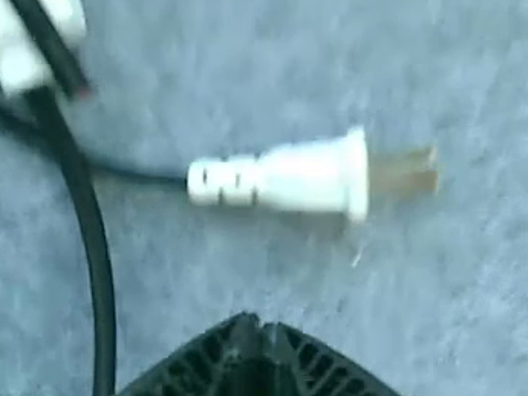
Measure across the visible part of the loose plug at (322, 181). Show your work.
Actual size ≈ 5.5 cm
Edge pixels: (203, 206), (434, 159)
Size in the image = sqrt((434 - 203)^2 + (206 - 159)^2) = 236 px
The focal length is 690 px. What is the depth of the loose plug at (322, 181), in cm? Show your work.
Depth = focal length * actual size / size in the image = 690 * 5.5 / 236 = 16.1 cm
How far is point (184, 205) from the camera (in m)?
0.163
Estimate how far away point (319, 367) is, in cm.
11.4
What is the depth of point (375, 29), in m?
0.165
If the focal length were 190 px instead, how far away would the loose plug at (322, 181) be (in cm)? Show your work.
Depth = focal length * actual size / size in the image = 190 * 5.5 / 236 = 4.4 cm
